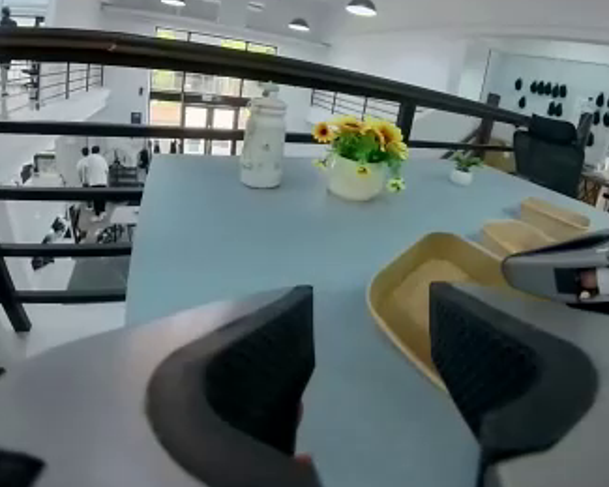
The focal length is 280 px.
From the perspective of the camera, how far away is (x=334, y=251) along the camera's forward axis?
1.301ft

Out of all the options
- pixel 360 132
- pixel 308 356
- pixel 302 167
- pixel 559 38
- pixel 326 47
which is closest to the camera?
pixel 308 356

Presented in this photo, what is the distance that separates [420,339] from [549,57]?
19.637 feet

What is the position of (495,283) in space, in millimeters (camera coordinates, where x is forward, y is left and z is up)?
(232, -171, -47)

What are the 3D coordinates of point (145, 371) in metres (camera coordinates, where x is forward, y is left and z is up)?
(0.061, 0.034, -0.029)

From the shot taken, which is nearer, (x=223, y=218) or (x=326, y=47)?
(x=223, y=218)

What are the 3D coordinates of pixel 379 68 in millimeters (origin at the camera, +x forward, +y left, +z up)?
(4952, -1469, 3601)

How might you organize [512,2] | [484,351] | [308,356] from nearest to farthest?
[484,351] → [308,356] → [512,2]

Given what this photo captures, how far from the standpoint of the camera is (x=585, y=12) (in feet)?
4.768

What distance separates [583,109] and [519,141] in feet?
12.941

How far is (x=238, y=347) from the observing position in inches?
2.88

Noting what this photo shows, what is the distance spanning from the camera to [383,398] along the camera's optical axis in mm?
222

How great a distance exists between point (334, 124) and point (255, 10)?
6602mm

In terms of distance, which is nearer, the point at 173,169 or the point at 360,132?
the point at 360,132

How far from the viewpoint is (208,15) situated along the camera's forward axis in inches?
197.49

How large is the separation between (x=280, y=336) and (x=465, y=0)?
16.597 feet

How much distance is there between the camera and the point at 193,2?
462.7cm

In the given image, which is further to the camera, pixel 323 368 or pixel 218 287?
pixel 218 287

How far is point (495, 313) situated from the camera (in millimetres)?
69

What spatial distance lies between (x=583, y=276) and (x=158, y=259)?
1.319 ft

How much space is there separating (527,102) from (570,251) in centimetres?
596.0

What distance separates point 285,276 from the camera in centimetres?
34.5

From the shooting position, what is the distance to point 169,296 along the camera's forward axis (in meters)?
0.295
